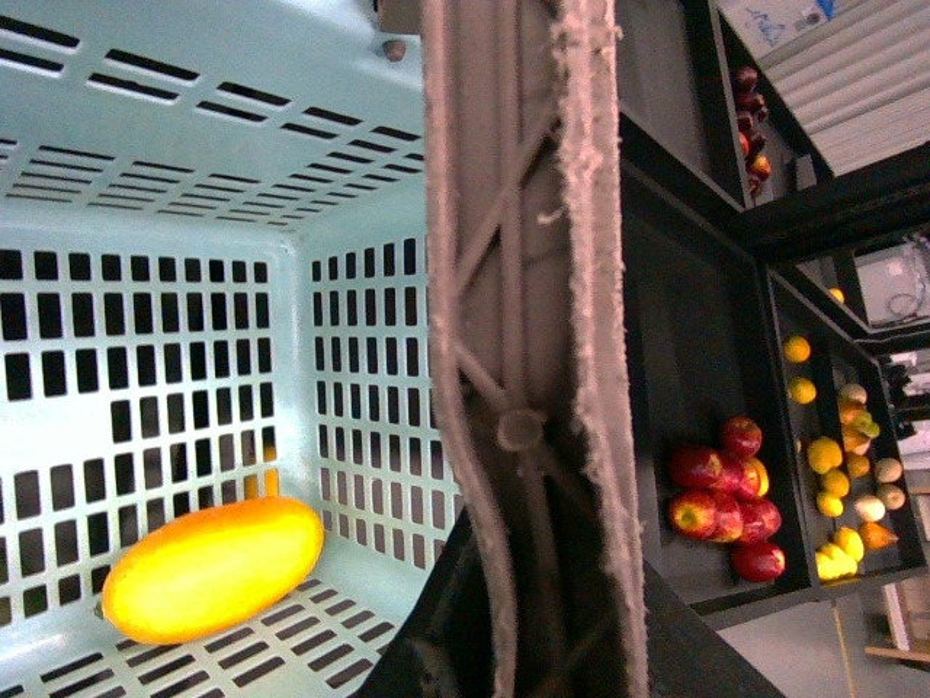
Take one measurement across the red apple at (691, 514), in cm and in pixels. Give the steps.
True size ≈ 7.5 cm
Endpoints: (669, 514), (717, 514)
Size in the image = 717 − 669 = 48 px
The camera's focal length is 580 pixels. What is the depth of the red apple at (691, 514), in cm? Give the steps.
Distance from the camera = focal length × true size ÷ size in the image = 580 × 7.5 ÷ 48 = 90.6 cm
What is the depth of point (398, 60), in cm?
16.5
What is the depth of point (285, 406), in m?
0.354
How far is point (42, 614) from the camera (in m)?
0.270
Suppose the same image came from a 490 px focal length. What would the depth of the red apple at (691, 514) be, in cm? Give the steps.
Distance from the camera = focal length × true size ÷ size in the image = 490 × 7.5 ÷ 48 = 76.6 cm
